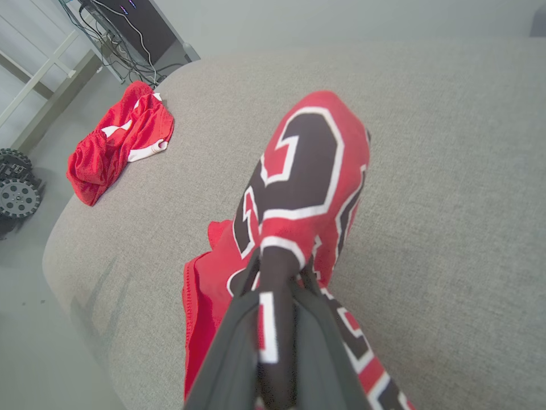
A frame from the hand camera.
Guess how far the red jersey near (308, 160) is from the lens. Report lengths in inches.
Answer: approx. 3.3 inches
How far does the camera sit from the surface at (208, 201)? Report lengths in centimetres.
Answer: approx. 31.2 centimetres
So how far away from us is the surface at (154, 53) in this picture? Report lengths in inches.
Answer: approx. 52.1 inches
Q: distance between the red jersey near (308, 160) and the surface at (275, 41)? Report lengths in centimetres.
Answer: approx. 80.2 centimetres
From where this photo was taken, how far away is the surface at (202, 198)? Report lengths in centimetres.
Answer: approx. 31.9 centimetres
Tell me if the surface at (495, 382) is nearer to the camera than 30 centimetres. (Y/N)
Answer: Y
